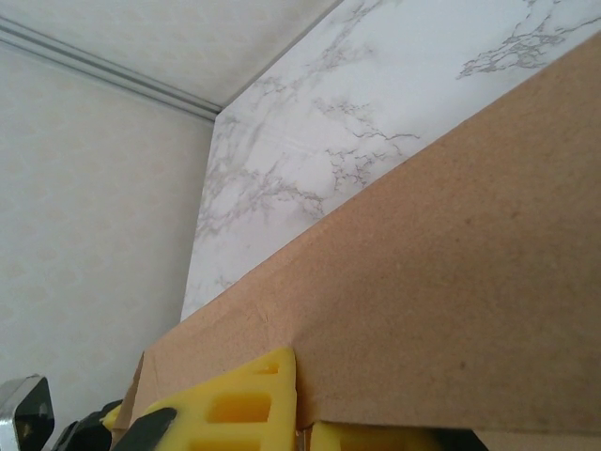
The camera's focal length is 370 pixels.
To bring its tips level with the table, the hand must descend 154 mm.
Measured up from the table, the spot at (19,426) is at 209 mm.
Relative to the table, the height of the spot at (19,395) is 213 mm.
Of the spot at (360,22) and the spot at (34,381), the spot at (360,22) is lower.
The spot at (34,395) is 205 mm above the table.
